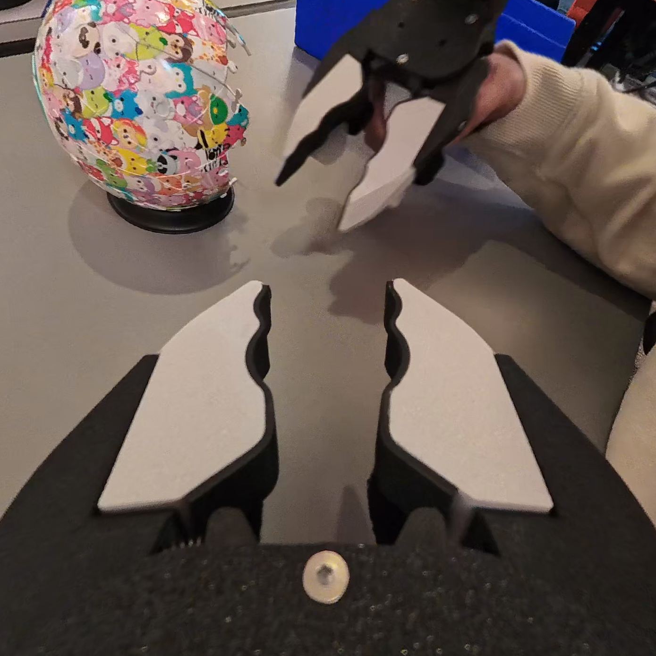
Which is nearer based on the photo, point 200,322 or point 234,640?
point 234,640

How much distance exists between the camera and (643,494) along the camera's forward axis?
0.231m

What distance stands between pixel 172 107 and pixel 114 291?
0.117 meters

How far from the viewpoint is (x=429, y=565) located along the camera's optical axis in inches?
2.01

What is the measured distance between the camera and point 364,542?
20.3 cm

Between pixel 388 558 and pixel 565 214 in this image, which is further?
pixel 565 214

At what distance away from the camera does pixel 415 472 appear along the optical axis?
0.068 meters

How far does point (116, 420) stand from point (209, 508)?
0.089 feet

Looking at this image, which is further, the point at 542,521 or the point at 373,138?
the point at 373,138

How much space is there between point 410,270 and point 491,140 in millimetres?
124

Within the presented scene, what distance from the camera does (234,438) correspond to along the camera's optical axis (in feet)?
0.239

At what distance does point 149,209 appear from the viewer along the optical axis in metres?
0.269

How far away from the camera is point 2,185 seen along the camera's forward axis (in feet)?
0.858

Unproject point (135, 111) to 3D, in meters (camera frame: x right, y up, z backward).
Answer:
(-0.095, 0.108, -0.185)

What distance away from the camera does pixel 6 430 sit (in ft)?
0.627

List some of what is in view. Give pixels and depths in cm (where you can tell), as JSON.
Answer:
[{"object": "cream sleeve", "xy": [614, 173], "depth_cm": 29.2}, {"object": "black ring stand", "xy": [173, 221]}, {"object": "colourful puzzle ball", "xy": [139, 89], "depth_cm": 18.1}]

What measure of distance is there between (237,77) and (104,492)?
452 millimetres

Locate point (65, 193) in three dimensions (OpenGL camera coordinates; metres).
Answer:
(-0.188, 0.097, -0.270)
